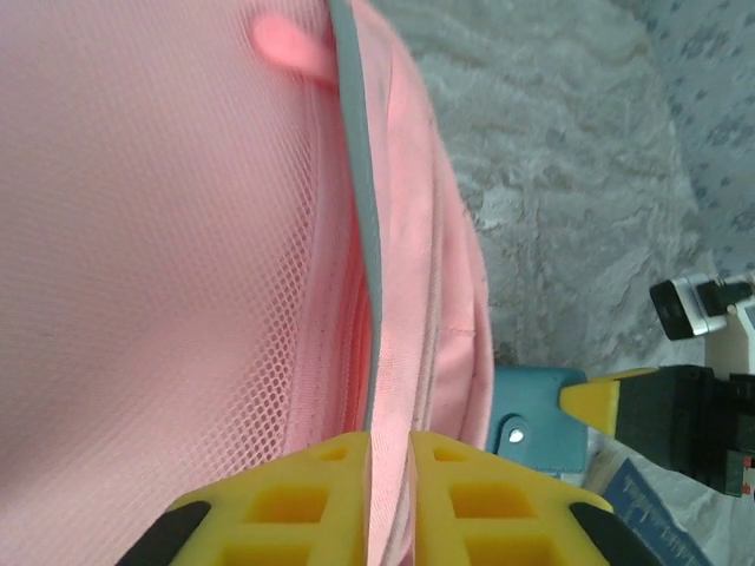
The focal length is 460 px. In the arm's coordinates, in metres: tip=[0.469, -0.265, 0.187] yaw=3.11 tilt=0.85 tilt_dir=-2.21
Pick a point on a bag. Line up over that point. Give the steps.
Bag: pixel (263, 156)
Going straight down, the gripper lands at: (208, 414)
Gap right in the picture ≈ -0.020 m (measured parallel to the ground, though from here the point appears right of the landing spot)
Gap up in the picture ≈ 0.074 m
Picture right, in the arm's axes = (cos(yaw), sin(yaw)) = (cos(3.11), sin(3.11)) = (-1.000, 0.032)
Picture up, in the arm's axes = (-sin(yaw), cos(yaw)) = (-0.032, -1.000)
Move = gap right × picture right + gap up × picture up = -0.020 × (-1.000, 0.032) + 0.074 × (-0.032, -1.000) = (0.018, -0.075) m
Goal = tip + move = (0.469, -0.265) + (0.018, -0.075) = (0.487, -0.340) m
Distance to move = √(0.018² + (-0.075)²) = 0.077 m
Lined up before moving (within 0.02 m)? 0.077 ≥ 0.02, so no
